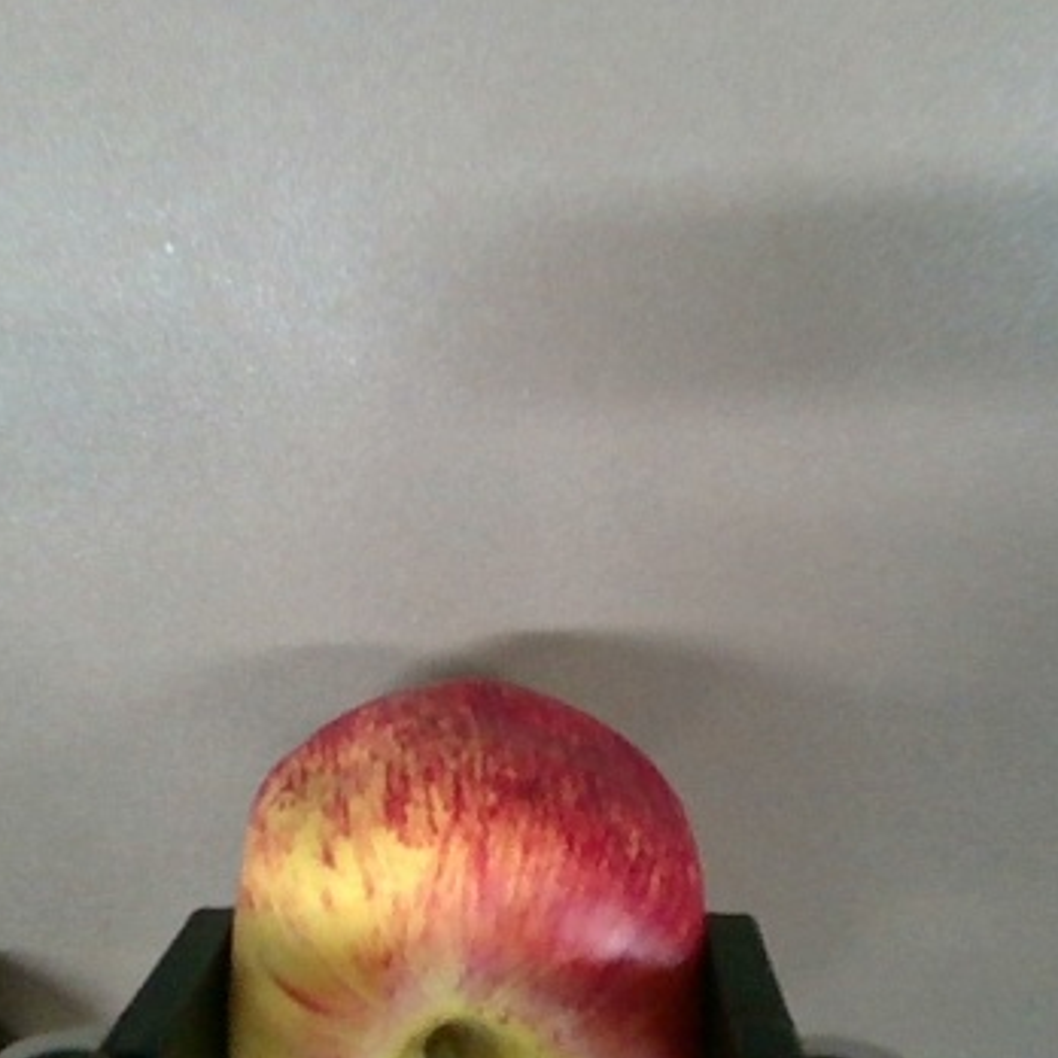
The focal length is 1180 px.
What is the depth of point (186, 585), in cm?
20.5
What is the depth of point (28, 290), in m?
0.195
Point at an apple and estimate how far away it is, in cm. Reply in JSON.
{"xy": [469, 916], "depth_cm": 13.5}
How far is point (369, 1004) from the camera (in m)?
0.134
